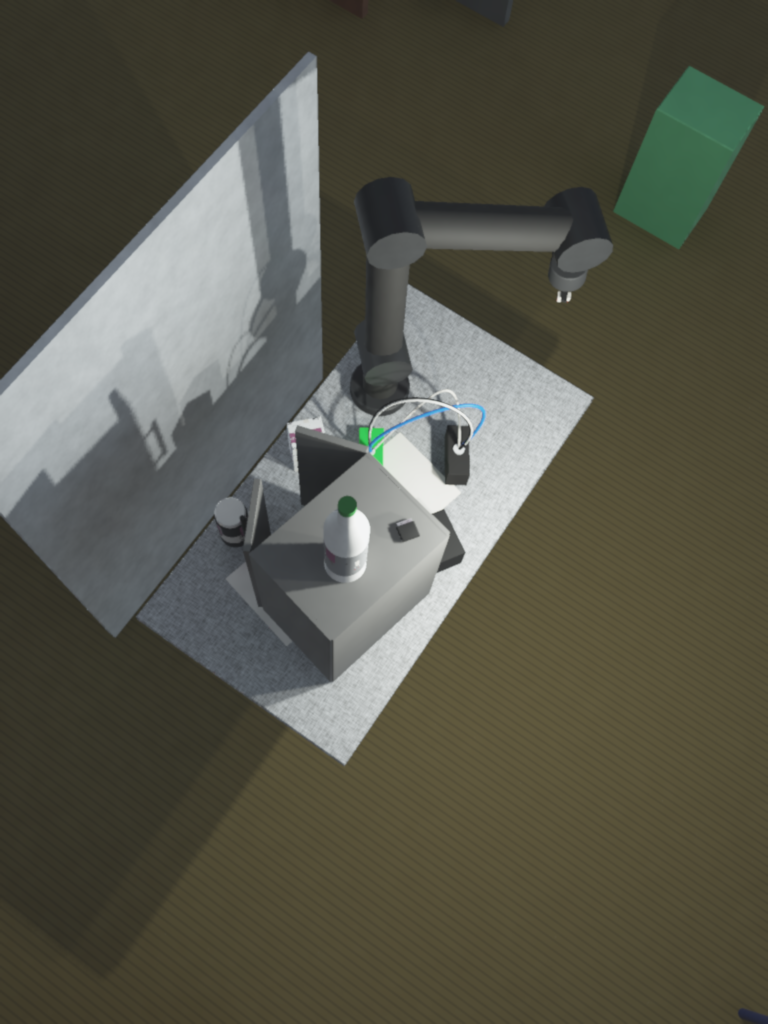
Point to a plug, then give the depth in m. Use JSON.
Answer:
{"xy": [407, 530], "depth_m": 1.827}

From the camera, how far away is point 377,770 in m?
2.90

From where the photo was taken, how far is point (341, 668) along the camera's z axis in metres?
2.08

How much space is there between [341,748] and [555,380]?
1.01 m

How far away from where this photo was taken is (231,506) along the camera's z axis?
211.7 cm

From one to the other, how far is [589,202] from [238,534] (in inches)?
38.74

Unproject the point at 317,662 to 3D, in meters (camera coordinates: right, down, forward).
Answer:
(-0.139, 0.315, 2.087)

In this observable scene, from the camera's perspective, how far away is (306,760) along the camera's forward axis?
9.499ft

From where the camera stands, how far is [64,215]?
137.43 inches

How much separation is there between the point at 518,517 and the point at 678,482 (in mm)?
549

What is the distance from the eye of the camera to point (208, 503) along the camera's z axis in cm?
303.1

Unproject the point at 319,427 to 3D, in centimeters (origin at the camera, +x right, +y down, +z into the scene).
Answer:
(-14.3, -18.8, 221.1)

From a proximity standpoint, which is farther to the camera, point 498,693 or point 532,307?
point 532,307

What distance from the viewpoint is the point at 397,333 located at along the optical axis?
2.07m

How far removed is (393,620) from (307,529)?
0.39m

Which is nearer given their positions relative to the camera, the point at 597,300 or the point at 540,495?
the point at 540,495

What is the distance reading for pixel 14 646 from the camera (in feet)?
9.73

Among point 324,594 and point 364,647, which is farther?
point 364,647
